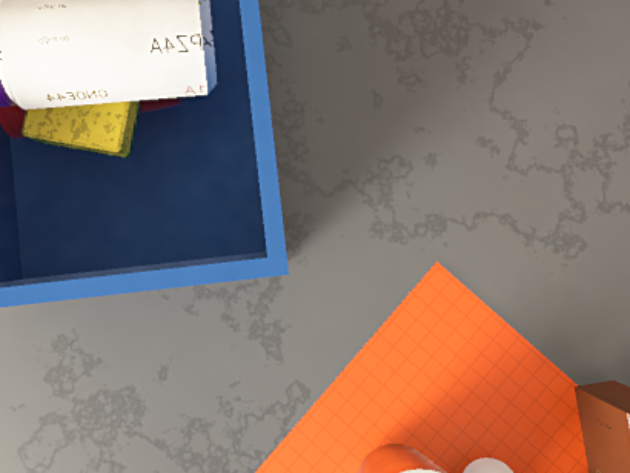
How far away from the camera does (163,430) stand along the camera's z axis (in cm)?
50.8

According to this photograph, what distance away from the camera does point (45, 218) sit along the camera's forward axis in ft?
1.64

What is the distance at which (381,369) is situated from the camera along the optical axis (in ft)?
1.69

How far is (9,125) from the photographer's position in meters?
0.44

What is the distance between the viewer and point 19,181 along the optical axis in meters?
0.50

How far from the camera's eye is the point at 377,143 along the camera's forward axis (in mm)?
516

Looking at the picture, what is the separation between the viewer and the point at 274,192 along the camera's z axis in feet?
1.12

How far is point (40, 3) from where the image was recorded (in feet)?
1.18

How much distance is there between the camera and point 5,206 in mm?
480
